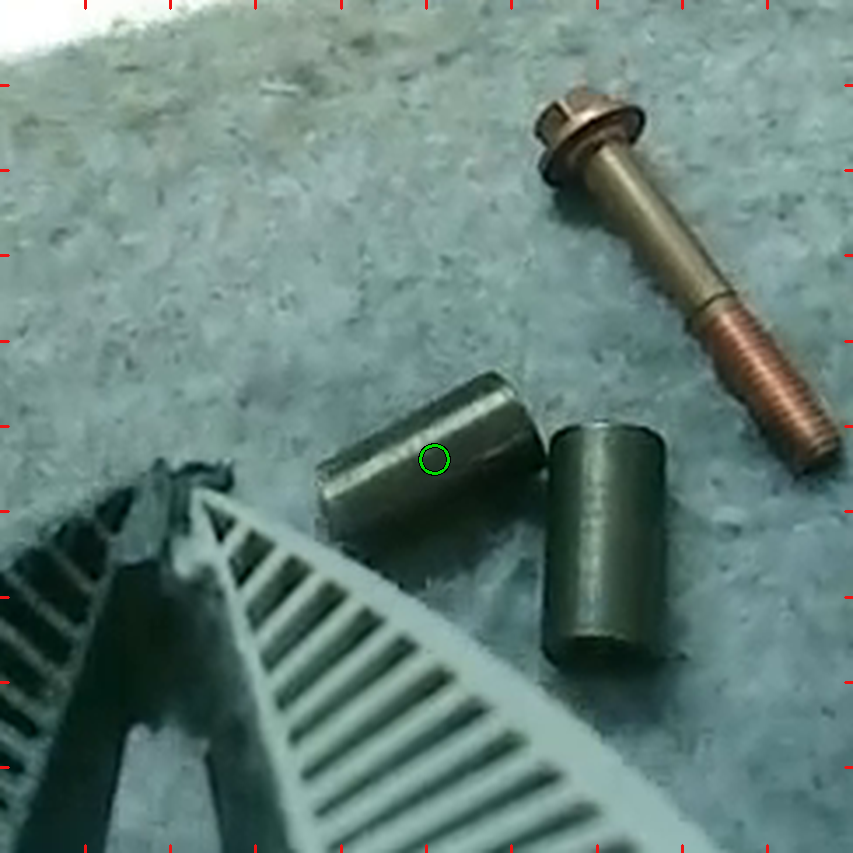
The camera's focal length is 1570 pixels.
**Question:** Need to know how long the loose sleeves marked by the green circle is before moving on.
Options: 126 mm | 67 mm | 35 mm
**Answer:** 35 mm

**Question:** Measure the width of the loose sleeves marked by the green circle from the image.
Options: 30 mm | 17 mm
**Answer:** 17 mm

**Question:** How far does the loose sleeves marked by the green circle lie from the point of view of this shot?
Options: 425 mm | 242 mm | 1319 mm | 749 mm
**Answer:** 242 mm

